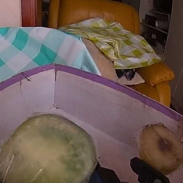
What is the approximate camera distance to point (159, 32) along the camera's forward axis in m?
2.356

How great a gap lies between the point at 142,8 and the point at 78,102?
10.215 ft

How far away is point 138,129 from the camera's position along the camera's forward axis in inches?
12.25

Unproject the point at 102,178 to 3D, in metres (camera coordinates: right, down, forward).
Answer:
(0.009, 0.048, 0.084)

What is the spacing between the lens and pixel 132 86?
1.066 m

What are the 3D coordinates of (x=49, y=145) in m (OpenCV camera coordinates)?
(-0.023, 0.031, 0.088)

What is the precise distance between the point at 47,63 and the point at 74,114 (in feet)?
0.484

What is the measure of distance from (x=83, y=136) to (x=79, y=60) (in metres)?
0.282

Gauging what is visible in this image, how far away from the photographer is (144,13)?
284.1 cm

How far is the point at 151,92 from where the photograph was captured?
1024 mm

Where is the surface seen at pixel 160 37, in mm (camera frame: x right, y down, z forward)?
(1117, -847, 2325)

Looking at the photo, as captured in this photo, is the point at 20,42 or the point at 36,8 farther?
the point at 36,8

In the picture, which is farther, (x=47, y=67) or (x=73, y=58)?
(x=73, y=58)

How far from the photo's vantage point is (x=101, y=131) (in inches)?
14.01

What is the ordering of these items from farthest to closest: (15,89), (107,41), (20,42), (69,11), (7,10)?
(69,11) > (107,41) > (7,10) > (20,42) > (15,89)

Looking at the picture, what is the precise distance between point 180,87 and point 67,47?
1896 millimetres

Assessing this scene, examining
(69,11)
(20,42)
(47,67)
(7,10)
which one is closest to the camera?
(47,67)

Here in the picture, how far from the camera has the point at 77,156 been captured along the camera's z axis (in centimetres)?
9.0

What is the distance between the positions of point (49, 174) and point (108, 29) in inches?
47.92

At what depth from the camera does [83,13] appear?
124.9 centimetres

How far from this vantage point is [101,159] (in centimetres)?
29.3

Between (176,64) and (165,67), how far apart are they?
105.7 centimetres

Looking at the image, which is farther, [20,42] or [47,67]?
[20,42]
